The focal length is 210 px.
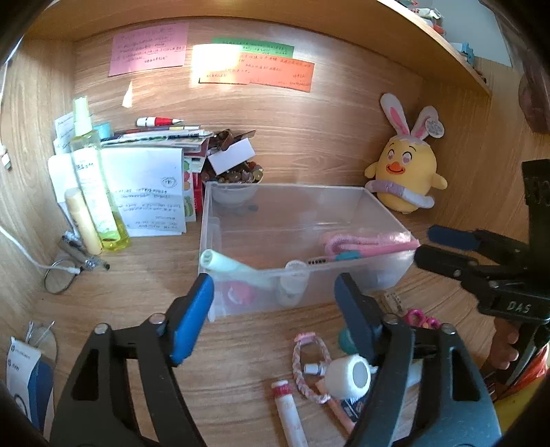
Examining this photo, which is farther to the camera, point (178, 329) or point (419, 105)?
point (419, 105)

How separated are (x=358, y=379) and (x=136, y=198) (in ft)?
1.042

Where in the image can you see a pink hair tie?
(364, 241)

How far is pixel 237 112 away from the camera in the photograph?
1.125 feet

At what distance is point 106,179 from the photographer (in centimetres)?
19.7

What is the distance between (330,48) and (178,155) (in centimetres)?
34.9

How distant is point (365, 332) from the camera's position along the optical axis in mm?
70

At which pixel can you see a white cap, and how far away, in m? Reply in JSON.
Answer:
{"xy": [347, 377], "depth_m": 0.122}

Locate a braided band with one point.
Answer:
[303,364]

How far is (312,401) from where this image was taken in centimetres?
13.8

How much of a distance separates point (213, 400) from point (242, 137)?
348 mm

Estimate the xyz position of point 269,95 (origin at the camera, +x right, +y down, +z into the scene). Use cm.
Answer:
(-1.1, -23.4, 33.8)

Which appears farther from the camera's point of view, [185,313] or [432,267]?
[432,267]

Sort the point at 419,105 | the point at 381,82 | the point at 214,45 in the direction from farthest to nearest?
the point at 419,105 > the point at 381,82 > the point at 214,45

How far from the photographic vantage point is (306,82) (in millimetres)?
336

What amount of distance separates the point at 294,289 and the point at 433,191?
1.475ft

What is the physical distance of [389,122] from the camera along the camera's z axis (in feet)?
1.396

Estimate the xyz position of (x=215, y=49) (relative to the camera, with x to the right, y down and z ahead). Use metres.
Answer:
(-0.101, -0.294, 0.257)

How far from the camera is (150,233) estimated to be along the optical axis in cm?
28.1

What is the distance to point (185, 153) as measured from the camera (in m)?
0.257
